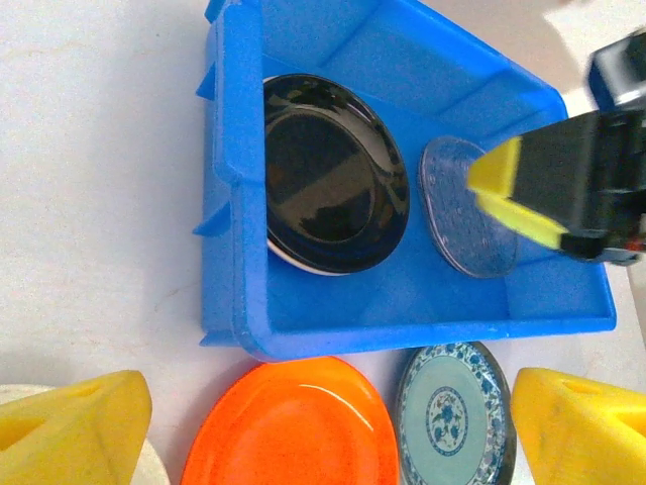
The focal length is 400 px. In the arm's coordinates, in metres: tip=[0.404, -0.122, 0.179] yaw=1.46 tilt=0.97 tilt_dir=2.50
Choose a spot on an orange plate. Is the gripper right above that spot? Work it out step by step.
Orange plate: pixel (301, 421)
Spot straight below the gripper: (157, 387)
Gap right in the image ≈ 0.089 m
Gap up in the image ≈ -0.020 m
Image right, in the arm's axes = (cos(yaw), sin(yaw)) = (cos(1.46), sin(1.46)) = (0.111, 0.994)
Image up, in the arm's axes = (-sin(yaw), cos(yaw)) = (-0.994, 0.111)
Move = gap right * image right + gap up * image up = 0.089 * (0.111, 0.994) + (-0.020) * (-0.994, 0.111) = (0.030, 0.086) m
New position = tip + move = (0.404, -0.122) + (0.030, 0.086) = (0.434, -0.036) m
Distance to move = sqrt(0.030^2 + 0.086^2) = 0.091 m
Lined up (within 0.02 m)? 0.091 >= 0.02, so no
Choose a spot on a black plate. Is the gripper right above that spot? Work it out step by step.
Black plate: pixel (337, 181)
Spot straight below the gripper: (157, 387)
Gap right in the image ≈ 0.103 m
Gap up in the image ≈ 0.144 m
Image right, in the arm's axes = (cos(yaw), sin(yaw)) = (cos(1.46), sin(1.46)) = (0.111, 0.994)
Image up, in the arm's axes = (-sin(yaw), cos(yaw)) = (-0.994, 0.111)
Move = gap right * image right + gap up * image up = 0.103 * (0.111, 0.994) + 0.144 * (-0.994, 0.111) = (-0.132, 0.118) m
New position = tip + move = (0.404, -0.122) + (-0.132, 0.118) = (0.272, -0.004) m
Distance to move = sqrt((-0.132)^2 + 0.118^2) = 0.177 m
Lined up (within 0.02 m)? 0.177 >= 0.02, so no
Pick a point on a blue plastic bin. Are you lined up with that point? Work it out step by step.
Blue plastic bin: pixel (429, 78)
Spot straight below the gripper: (157, 387)
Gap right in the image ≈ 0.184 m
Gap up in the image ≈ 0.259 m
Image right, in the arm's axes = (cos(yaw), sin(yaw)) = (cos(1.46), sin(1.46)) = (0.111, 0.994)
Image up, in the arm's axes = (-sin(yaw), cos(yaw)) = (-0.994, 0.111)
Move = gap right * image right + gap up * image up = 0.184 * (0.111, 0.994) + 0.259 * (-0.994, 0.111) = (-0.237, 0.212) m
New position = tip + move = (0.404, -0.122) + (-0.237, 0.212) = (0.167, 0.090) m
Distance to move = sqrt((-0.237)^2 + 0.212^2) = 0.318 m
Lined up (within 0.02 m)? 0.318 >= 0.02, so no
